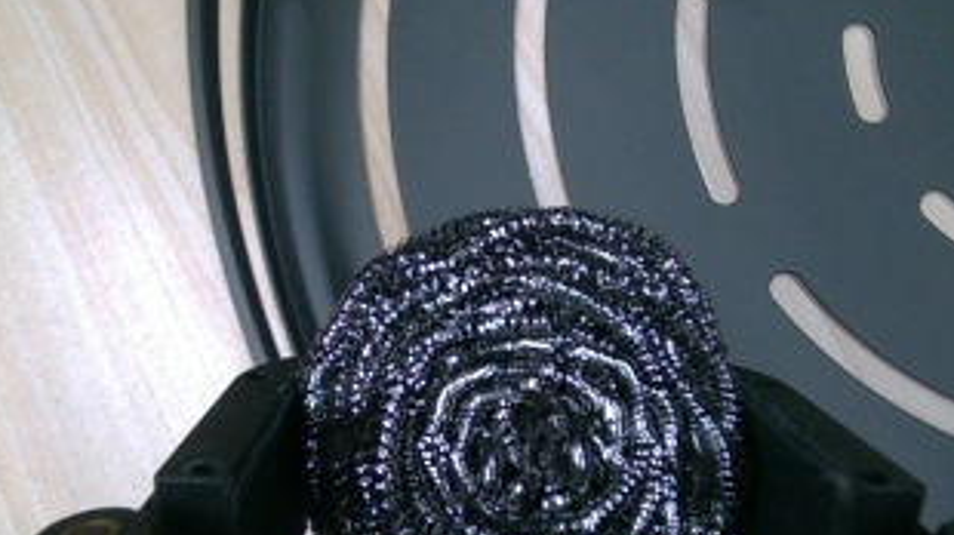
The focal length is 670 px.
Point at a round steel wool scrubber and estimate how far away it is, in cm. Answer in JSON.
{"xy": [524, 410], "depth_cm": 6.5}
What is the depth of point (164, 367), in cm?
17.1
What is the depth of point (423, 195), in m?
0.17
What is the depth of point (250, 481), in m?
0.07
